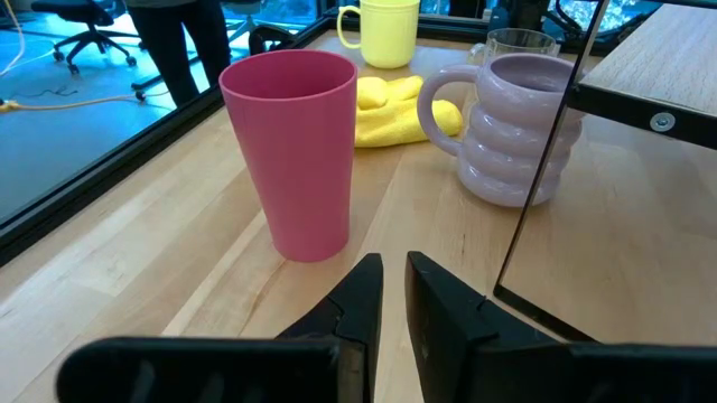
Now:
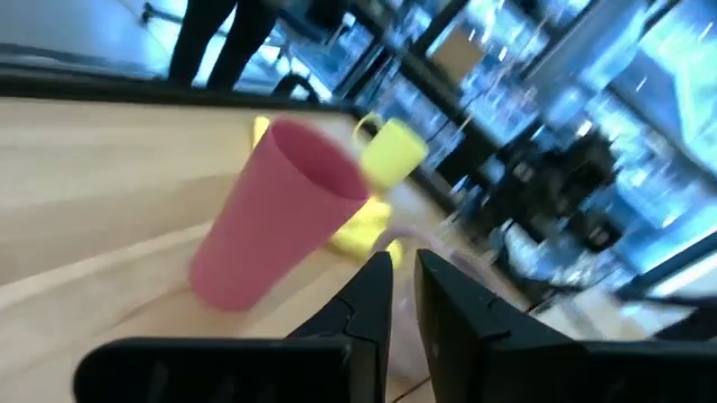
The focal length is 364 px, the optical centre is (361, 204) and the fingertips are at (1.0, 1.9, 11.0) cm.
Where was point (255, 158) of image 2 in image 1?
[234, 117]
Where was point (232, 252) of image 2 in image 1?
[287, 209]
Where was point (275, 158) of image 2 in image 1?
[250, 105]
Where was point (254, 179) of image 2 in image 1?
[251, 136]
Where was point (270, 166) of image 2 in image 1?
[252, 115]
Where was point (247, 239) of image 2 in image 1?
[287, 189]
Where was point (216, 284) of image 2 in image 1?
[303, 244]
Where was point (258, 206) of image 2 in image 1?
[269, 155]
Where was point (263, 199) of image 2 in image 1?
[268, 146]
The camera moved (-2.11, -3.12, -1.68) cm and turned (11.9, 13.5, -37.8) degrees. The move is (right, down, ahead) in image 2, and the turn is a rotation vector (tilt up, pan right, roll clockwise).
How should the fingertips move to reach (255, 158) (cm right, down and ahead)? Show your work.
Match in image 1: (234, 117)
Lens distortion: small
Corrected for the turn = (234, 117) rotated by (-11.9, -13.5, 37.8) degrees = (206, 95)
Disparity in y = 95 - 158 = -63 px
Pixels from centre = 95 - 204 = -109 px
Depth = (focal length × move down - pixels from centre × move ahead) / disparity = (364 × (-3.12) - (-109) × (-1.68)) / (-63) = (-1135.68 - 183.12) / (-63) = -1318.8 / (-63) = 20.9 cm
Right of the camera = (x - centre x) × depth / focal length = (255 - 361) × 20.9 / 364 = -6.1 cm
Down from the camera = (y - centre y) × depth / focal length = (158 - 204) × 20.9 / 364 = -2.6 cm
Offset = (right, down, depth) - fingertips = (-6.1, -2.6, 20.9) - (1.0, 1.9, 11.0) = (-7.1, -4.5, 9.9) cm
Would the fingertips close on that exact spot? no
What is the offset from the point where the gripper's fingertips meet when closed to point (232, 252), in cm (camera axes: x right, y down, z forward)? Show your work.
Match in image 1: (287, 209)
Lens distortion: small
Corrected for the turn = (287, 209) rotated by (-11.9, -13.5, 37.8) degrees = (185, 203)
Disparity in y = 203 - 252 = -49 px
Pixels from centre = 203 - 204 = -1 px
Depth = (focal length × move down - pixels from centre × move ahead) / disparity = (364 × (-3.12) - (-1) × (-1.68)) / (-49) = (-1135.68 - 1.68) / (-49) = -1137.36 / (-49) = 23.2 cm
Right of the camera = (x - centre x) × depth / focal length = (232 - 361) × 23.2 / 364 = -8.2 cm
Down from the camera = (y - centre y) × depth / focal length = (252 - 204) × 23.2 / 364 = 3.1 cm
Offset = (right, down, depth) - fingertips = (-8.2, 3.1, 23.2) - (1.0, 1.9, 11.0) = (-9.2, 1.2, 12.2) cm
Would the fingertips close on that exact spot? no
